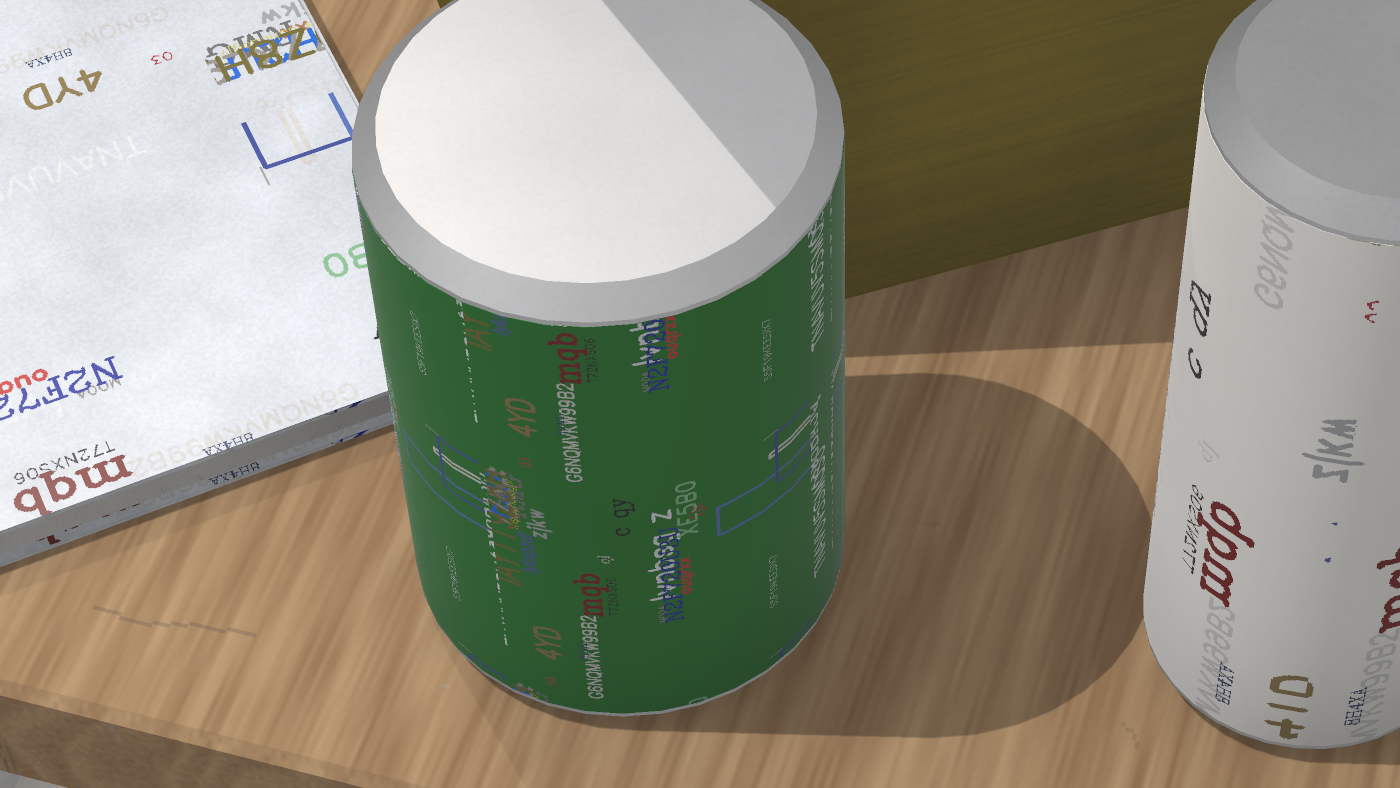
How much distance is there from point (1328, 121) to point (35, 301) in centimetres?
25.8

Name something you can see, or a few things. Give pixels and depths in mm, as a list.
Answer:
- can (612, 337): 495 mm

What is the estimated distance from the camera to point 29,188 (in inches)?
25.34

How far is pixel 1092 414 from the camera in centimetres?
61.4

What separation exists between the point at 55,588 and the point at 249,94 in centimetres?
11.2

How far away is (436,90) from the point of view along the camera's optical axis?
1.695 ft

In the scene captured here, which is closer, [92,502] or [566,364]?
[566,364]

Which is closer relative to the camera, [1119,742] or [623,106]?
[623,106]

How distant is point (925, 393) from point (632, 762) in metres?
0.093

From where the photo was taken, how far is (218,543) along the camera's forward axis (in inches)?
23.70

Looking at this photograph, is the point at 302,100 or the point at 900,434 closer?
the point at 900,434

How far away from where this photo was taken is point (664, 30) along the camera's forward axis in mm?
523

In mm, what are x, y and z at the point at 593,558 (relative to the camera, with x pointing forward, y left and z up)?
(537, 17, -26)

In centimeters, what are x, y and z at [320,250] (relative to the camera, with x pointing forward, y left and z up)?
(63.1, 7.0, 2.6)

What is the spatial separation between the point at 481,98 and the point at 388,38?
168 mm

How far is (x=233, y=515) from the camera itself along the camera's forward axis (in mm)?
606

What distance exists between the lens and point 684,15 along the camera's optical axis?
525mm

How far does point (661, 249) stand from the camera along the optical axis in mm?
495
